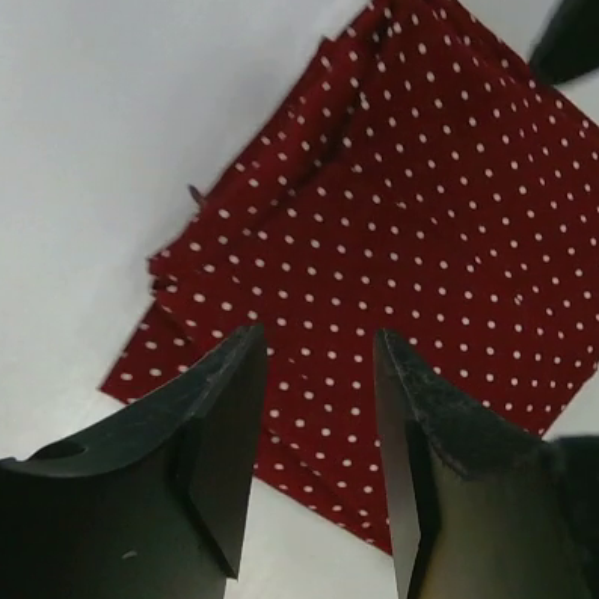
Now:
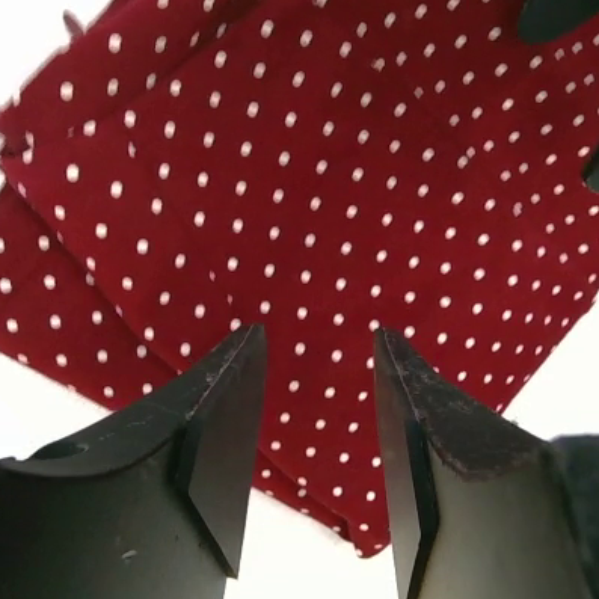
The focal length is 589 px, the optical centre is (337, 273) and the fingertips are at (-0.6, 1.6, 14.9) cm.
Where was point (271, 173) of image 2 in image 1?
[330, 287]
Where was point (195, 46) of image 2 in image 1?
[275, 207]
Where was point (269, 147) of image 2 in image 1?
[327, 269]
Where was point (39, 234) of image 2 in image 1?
[177, 337]
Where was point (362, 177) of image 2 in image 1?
[395, 284]
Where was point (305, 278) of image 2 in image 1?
[358, 360]
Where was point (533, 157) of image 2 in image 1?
[529, 259]
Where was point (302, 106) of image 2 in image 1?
[349, 239]
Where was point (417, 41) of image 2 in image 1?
[429, 185]
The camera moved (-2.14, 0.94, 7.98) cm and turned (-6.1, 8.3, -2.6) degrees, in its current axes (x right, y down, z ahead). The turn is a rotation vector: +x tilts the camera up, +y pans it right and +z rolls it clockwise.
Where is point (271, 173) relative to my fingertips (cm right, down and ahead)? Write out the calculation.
Same point in image 1: (330, 287)
Lens distortion: small
With the camera's turn undone = (330, 287) rotated by (6.1, -8.3, 2.6) degrees = (244, 222)
Parallax in y = 222 - 173 = 49 px
Pixels from centre = 222 - 273 = -51 px
Depth = (focal length * move down - pixels from centre * move ahead) / parallax = (589 * 0.94 - (-51) * 7.98) / 49 = (553.66 - (-406.98)) / 49 = 960.64 / 49 = 19.6 cm
Right of the camera = (x - centre x) * depth / focal length = (271 - 337) * 19.6 / 589 = -2.2 cm
Down from the camera = (y - centre y) * depth / focal length = (173 - 273) * 19.6 / 589 = -3.3 cm
From the fingertips = (right, down, depth) - fingertips = (-2.2, -3.3, 19.6) - (-0.6, 1.6, 14.9) = (-1.6, -4.9, 4.7) cm
Would the fingertips close on that exact spot? no
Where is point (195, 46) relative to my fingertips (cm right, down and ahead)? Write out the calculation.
Same point in image 1: (275, 207)
Lens distortion: small
With the camera's turn undone = (275, 207) rotated by (6.1, -8.3, 2.6) degrees = (189, 135)
Parallax in y = 135 - 46 = 89 px
Pixels from centre = 135 - 273 = -138 px
Depth = (focal length * move down - pixels from centre * move ahead) / parallax = (589 * 0.94 - (-138) * 7.98) / 89 = (553.66 - (-1101.24)) / 89 = 1654.9 / 89 = 18.6 cm
Right of the camera = (x - centre x) * depth / focal length = (195 - 337) * 18.6 / 589 = -4.5 cm
Down from the camera = (y - centre y) * depth / focal length = (46 - 273) * 18.6 / 589 = -7.2 cm
From the fingertips = (right, down, depth) - fingertips = (-4.5, -7.2, 18.6) - (-0.6, 1.6, 14.9) = (-3.9, -8.8, 3.7) cm
Would the fingertips close on that exact spot? no
